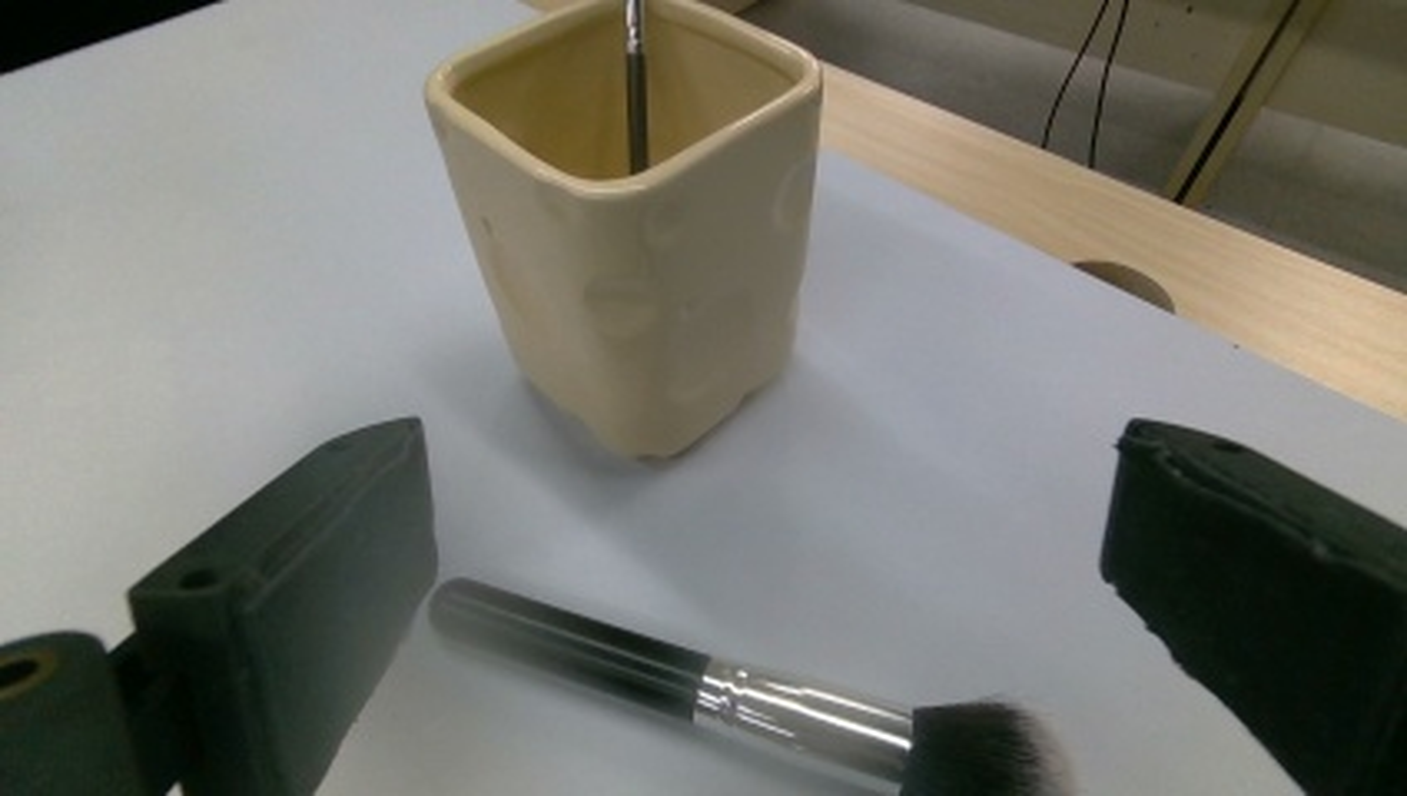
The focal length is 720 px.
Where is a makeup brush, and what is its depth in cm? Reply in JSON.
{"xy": [973, 747], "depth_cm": 15.8}
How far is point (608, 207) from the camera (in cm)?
15.0
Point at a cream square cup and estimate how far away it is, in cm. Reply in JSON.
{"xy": [642, 266], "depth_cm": 16.4}
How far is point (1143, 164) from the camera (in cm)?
134.6
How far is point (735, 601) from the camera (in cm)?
20.5
